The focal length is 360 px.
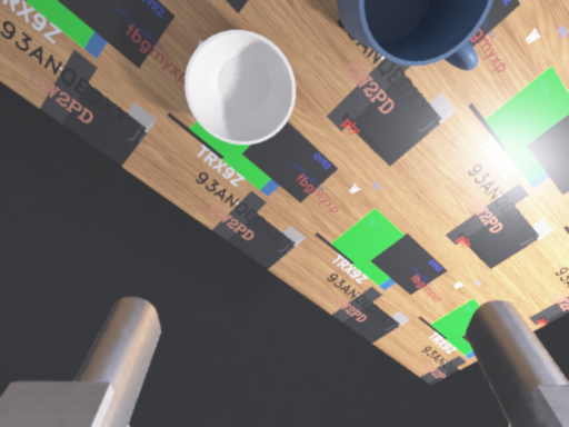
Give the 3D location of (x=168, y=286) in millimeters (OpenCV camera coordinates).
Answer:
(-466, 292, 1428)

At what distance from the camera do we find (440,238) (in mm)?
459

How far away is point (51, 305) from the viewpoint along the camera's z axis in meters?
1.479

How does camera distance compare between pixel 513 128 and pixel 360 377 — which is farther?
pixel 360 377

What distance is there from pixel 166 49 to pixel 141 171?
0.137m

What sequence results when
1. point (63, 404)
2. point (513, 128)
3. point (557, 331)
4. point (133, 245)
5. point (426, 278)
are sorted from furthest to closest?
1. point (557, 331)
2. point (133, 245)
3. point (426, 278)
4. point (513, 128)
5. point (63, 404)

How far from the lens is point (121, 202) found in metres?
1.227

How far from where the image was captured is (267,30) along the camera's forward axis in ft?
1.094

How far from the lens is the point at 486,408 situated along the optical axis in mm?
1897

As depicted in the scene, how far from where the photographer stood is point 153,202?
1.228 metres

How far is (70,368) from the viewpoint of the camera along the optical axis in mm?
1697

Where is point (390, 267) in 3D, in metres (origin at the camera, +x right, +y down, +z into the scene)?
(0.144, 0.073, 0.484)

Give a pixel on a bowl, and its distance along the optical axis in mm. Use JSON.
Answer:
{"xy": [240, 87], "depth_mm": 356}

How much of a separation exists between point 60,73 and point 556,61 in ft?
1.601

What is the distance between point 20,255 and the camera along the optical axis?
1342 mm

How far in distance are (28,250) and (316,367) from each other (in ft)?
4.312

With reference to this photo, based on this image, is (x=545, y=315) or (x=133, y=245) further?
(x=133, y=245)

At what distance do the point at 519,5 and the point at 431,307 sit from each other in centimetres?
38.4
